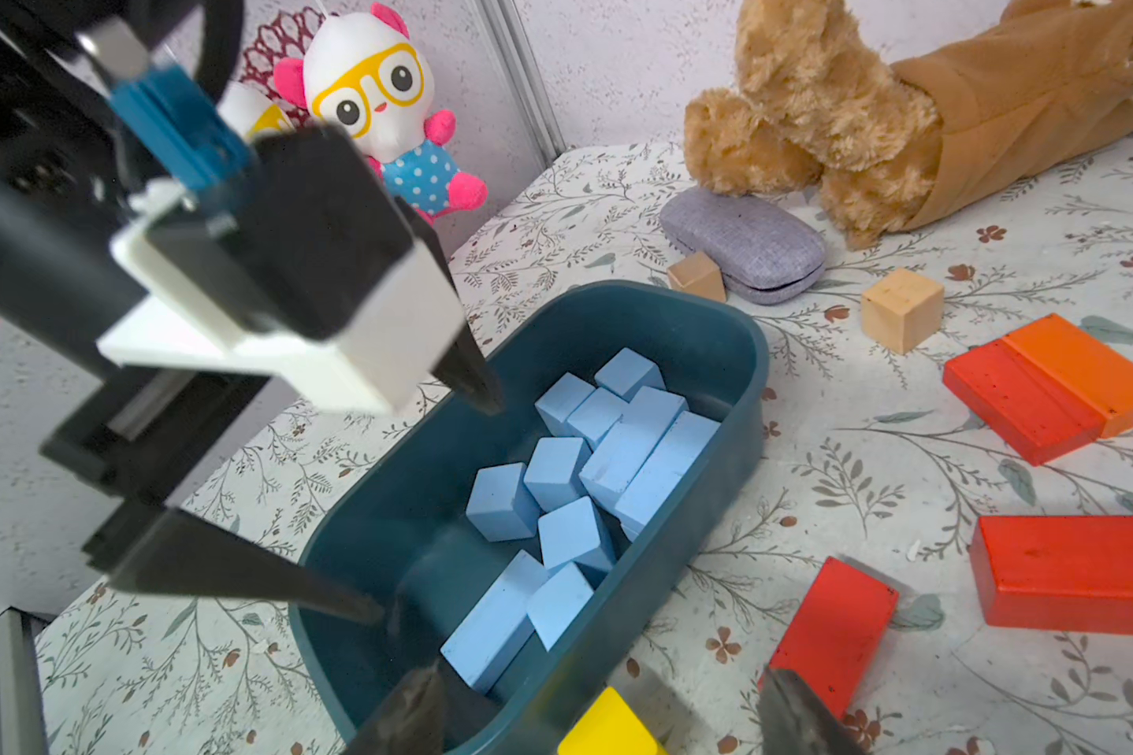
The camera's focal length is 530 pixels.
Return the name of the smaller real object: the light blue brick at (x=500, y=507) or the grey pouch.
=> The light blue brick.
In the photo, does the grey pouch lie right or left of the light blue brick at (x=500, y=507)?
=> Right.
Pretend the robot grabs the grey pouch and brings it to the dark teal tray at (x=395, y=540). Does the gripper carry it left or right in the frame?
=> Left.
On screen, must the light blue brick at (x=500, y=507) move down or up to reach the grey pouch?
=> Up.
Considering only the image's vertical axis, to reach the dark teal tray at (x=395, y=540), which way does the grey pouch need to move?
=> Down.
